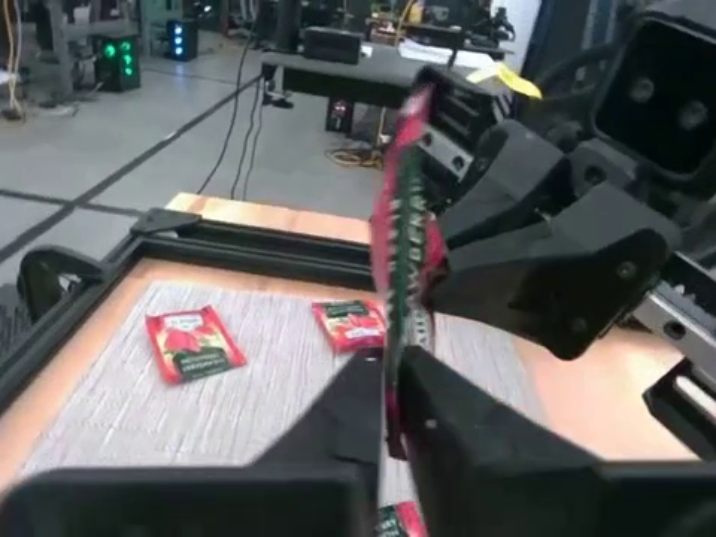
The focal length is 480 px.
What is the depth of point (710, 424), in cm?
15.6
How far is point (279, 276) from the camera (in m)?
0.508
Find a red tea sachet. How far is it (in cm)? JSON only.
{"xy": [194, 348], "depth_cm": 39.3}
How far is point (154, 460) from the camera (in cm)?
30.5
